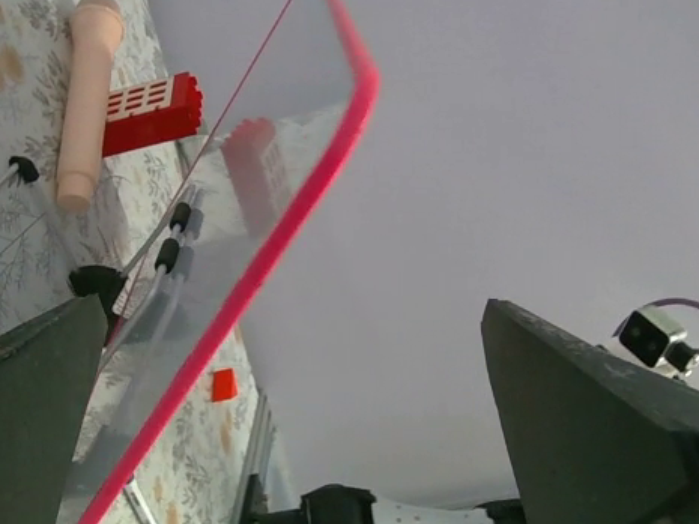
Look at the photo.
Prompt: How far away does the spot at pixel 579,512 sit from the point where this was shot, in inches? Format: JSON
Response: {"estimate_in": 4}

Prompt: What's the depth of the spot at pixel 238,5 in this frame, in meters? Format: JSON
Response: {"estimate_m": 0.91}

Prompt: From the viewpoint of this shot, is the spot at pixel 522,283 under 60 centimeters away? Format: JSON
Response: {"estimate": false}

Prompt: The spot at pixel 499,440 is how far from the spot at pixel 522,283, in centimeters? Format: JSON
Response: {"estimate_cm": 28}

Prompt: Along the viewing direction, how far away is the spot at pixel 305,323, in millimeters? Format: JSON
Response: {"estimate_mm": 1055}

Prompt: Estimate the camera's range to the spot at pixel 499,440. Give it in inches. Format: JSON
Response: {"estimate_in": 44}

